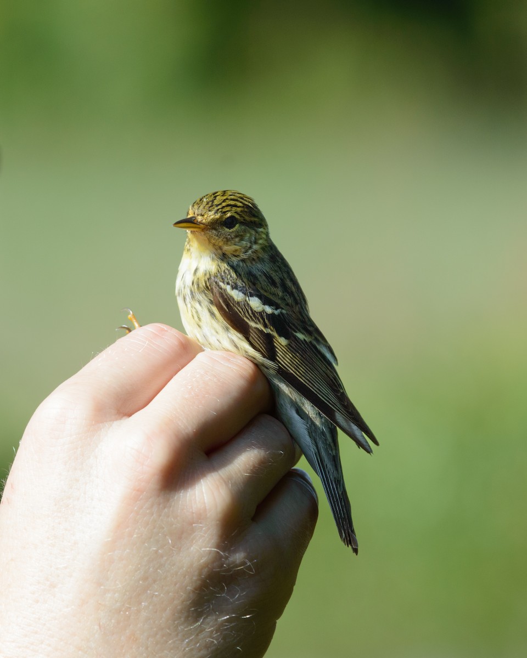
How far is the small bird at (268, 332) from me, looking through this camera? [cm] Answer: 30.8 centimeters.
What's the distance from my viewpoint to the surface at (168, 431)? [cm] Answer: 22.9 centimeters.
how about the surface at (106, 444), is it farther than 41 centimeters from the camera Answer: Nope.
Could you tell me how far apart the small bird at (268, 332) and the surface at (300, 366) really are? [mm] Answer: 14 millimeters.
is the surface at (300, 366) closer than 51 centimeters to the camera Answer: Yep.
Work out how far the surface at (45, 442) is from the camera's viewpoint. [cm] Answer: 22.8 centimeters.
